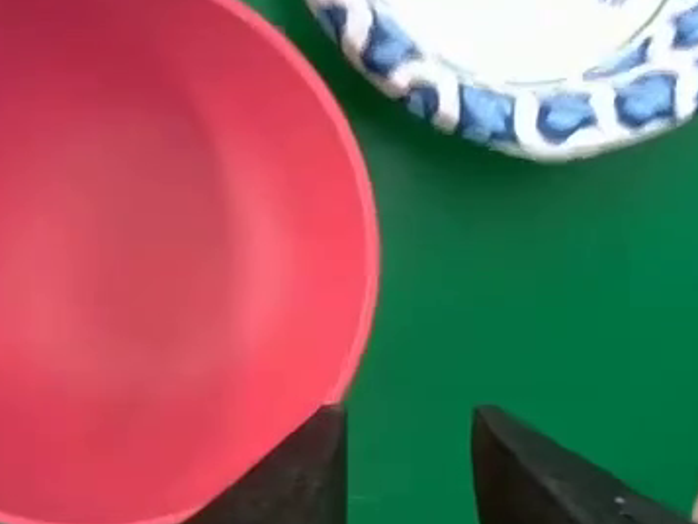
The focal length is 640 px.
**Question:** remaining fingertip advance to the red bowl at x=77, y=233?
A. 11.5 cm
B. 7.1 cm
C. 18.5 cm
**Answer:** A. 11.5 cm

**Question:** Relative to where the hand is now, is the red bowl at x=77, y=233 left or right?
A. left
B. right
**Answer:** A. left

